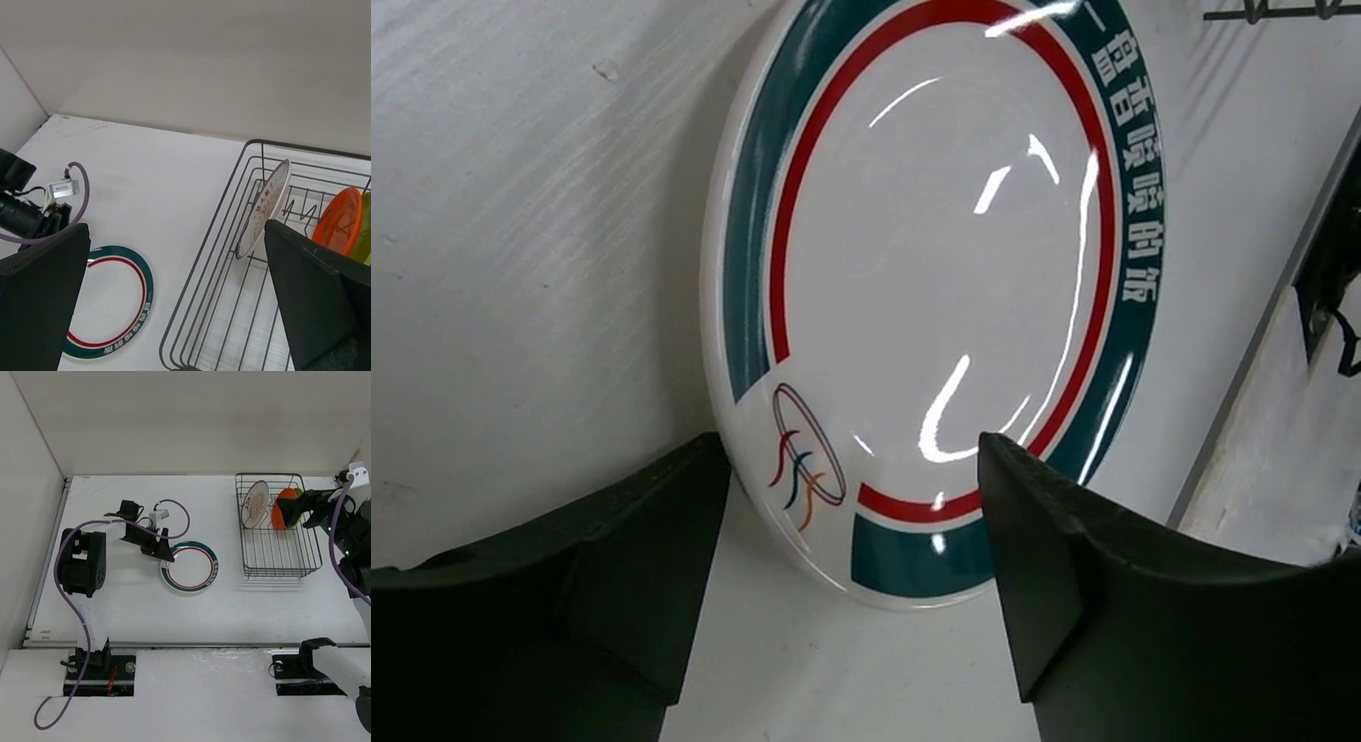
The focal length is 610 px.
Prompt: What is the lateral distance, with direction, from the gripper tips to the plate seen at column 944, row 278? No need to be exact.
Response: right by 3 cm

